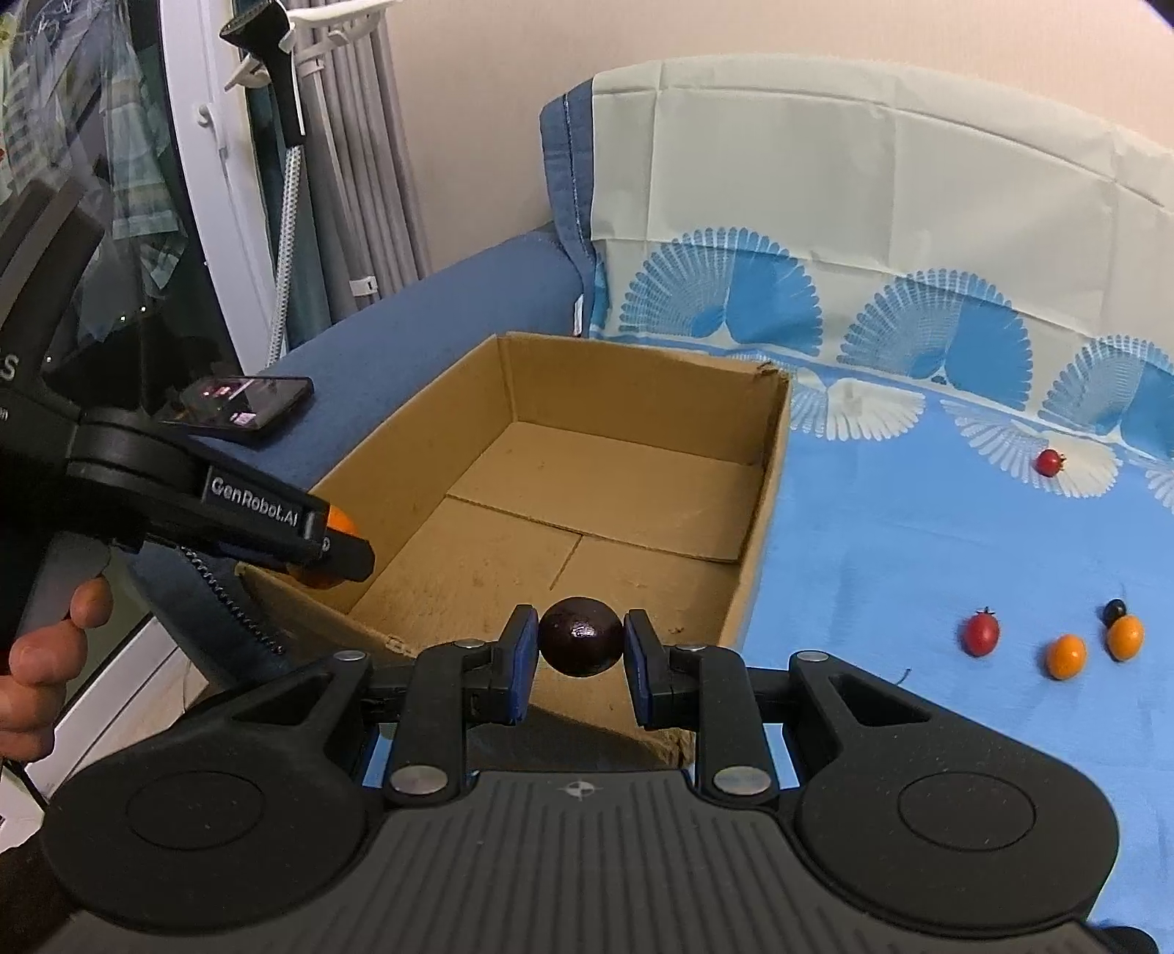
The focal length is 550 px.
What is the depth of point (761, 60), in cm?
50.9
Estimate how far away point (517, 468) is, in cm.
51.4
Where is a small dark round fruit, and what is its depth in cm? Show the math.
Location: (580, 634)
Opposite edges: (581, 596), (581, 677)
Span in pixels = 677 − 596 = 81 px
True span ≈ 2.2 cm
Distance = focal length × true span ÷ span in pixels = 550 × 2.2 ÷ 81 = 14.9 cm
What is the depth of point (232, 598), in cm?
31.2
